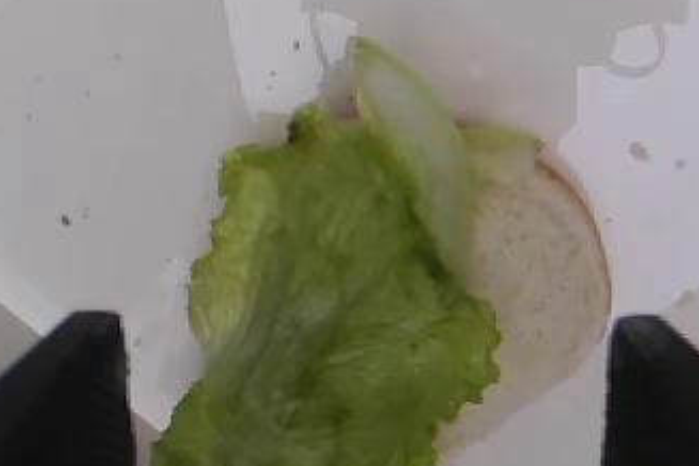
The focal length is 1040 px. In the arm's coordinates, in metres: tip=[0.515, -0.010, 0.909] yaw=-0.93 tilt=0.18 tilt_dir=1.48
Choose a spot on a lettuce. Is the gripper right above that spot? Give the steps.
Lettuce: pixel (332, 351)
Going straight down, the gripper lands at: (431, 139)
Gap right in the picture ≈ -0.021 m
Gap up in the picture ≈ -0.049 m
Picture right, in the arm's axes = (cos(yaw), sin(yaw)) = (cos(-0.93), sin(-0.93)) = (0.598, -0.802)
Picture up, in the arm's axes = (-sin(yaw), cos(yaw)) = (0.802, 0.598)
Move = gap right × picture right + gap up × picture up = -0.021 × (0.598, -0.802) + (-0.049) × (0.802, 0.598) = (-0.052, -0.012) m
New position = tip + move = (0.515, -0.010) + (-0.052, -0.012) = (0.463, -0.022) m
Distance to move = √((-0.052)² + (-0.012)²) = 0.053 m
Lined up (within 0.02 m)? 0.053 ≥ 0.02, so no
